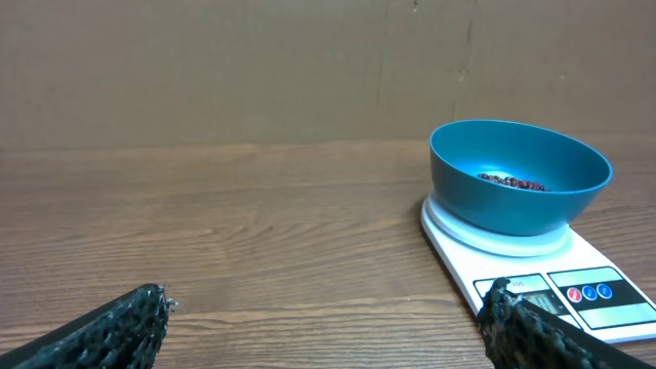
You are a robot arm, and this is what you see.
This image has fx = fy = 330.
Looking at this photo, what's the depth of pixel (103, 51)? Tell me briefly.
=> Pixel (103, 51) appears at a camera distance of 0.509 meters.
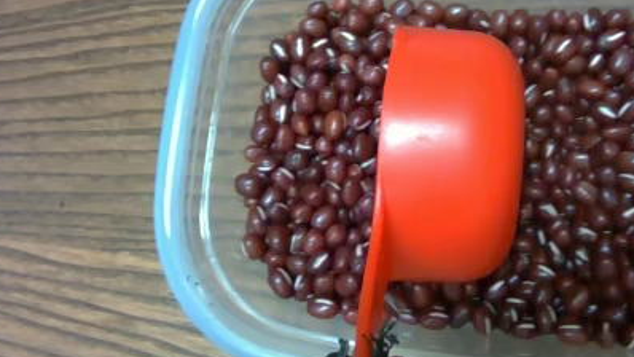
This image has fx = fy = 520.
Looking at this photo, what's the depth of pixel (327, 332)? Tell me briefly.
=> Pixel (327, 332) appears at a camera distance of 0.176 meters.
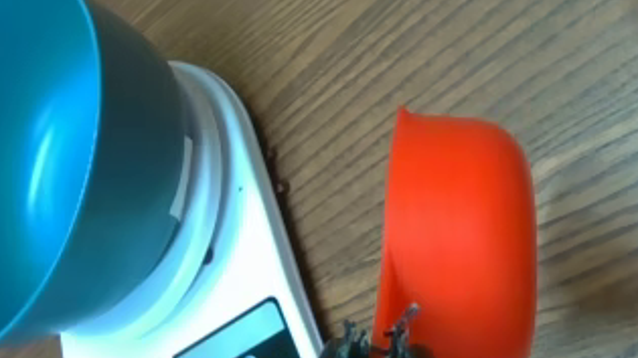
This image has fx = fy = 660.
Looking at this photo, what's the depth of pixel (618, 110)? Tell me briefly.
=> Pixel (618, 110) appears at a camera distance of 0.231 meters.
